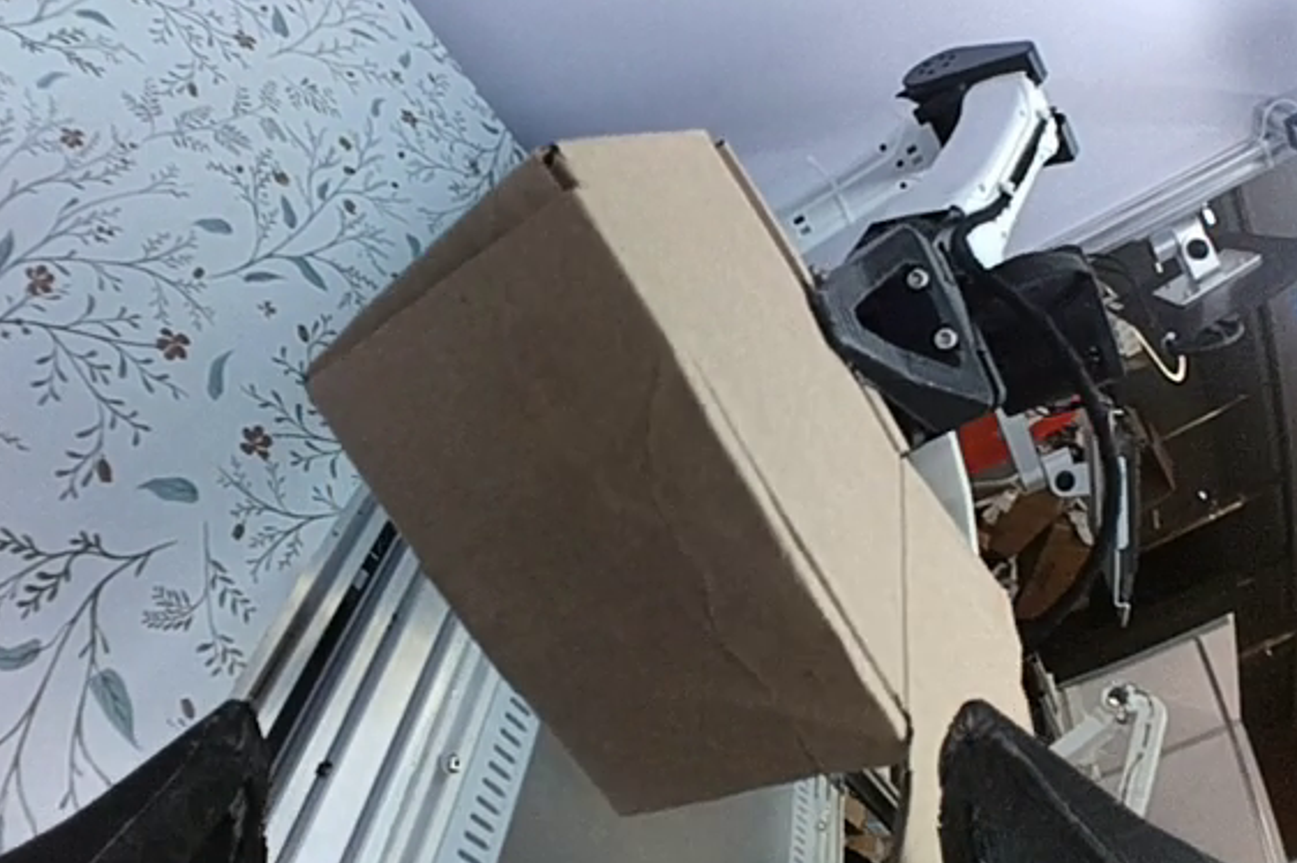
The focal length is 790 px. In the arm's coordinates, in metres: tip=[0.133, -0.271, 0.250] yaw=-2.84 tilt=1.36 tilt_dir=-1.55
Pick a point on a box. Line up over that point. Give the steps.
Box: pixel (596, 407)
Where the gripper would land: (47, 804)
Offset right in the picture ≈ -0.018 m (measured parallel to the ground, though from here the point appears right of the landing spot)
Offset up in the picture ≈ 0.042 m
Picture right, in the arm's axes = (cos(yaw), sin(yaw)) = (cos(-2.84), sin(-2.84)) = (-0.955, -0.297)
Picture up, in the arm's axes = (-sin(yaw), cos(yaw)) = (0.297, -0.955)
Move = offset right × picture right + offset up × picture up = -0.018 × (-0.955, -0.297) + 0.042 × (0.297, -0.955) = (0.030, -0.035) m
Goal = tip + move = (0.133, -0.271) + (0.030, -0.035) = (0.163, -0.306) m
Distance to move = √(0.030² + (-0.035)²) = 0.046 m
Lined up before moving (within 0.02 m)? 0.046 ≥ 0.02, so no
